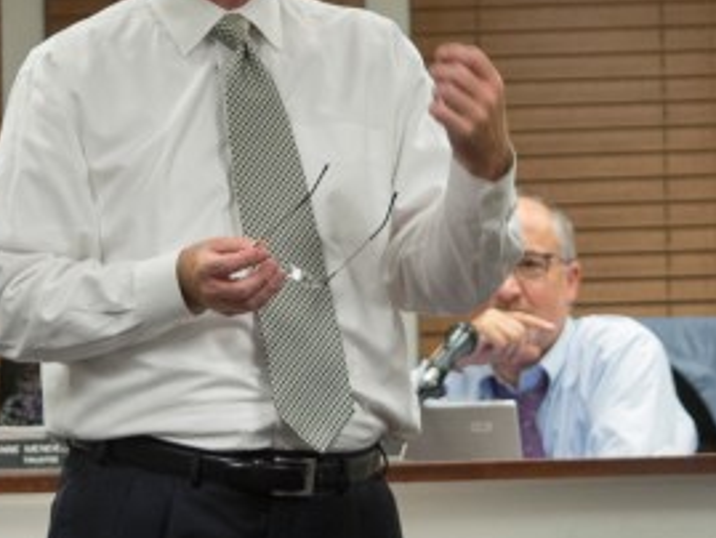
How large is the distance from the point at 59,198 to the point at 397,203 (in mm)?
331

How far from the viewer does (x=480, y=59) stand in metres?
3.88

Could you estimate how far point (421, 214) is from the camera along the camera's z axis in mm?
4256

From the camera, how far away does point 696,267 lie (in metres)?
11.6

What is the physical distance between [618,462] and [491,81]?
9.38 feet

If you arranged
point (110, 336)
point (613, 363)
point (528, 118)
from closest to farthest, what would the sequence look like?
point (110, 336) < point (613, 363) < point (528, 118)

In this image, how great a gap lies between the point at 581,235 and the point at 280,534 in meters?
7.67

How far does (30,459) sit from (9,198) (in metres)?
2.76

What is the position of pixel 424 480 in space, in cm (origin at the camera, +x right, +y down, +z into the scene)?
(10, 31, 671)

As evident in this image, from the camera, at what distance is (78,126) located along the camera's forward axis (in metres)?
4.22

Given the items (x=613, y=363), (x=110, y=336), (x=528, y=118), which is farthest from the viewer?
(x=528, y=118)

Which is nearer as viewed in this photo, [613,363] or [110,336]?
[110,336]

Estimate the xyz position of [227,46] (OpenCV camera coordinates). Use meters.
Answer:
(-0.12, -0.21, 4.29)

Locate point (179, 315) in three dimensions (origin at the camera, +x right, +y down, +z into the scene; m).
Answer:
(-0.15, 0.04, 3.97)

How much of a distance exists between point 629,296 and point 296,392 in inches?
298

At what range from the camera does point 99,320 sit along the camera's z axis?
3.99m

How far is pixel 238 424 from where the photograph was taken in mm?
4002

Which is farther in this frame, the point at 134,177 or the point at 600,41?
the point at 600,41

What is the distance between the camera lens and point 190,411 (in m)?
4.02

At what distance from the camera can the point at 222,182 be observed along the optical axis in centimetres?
420

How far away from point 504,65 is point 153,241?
24.5ft

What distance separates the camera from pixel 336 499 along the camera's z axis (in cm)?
401
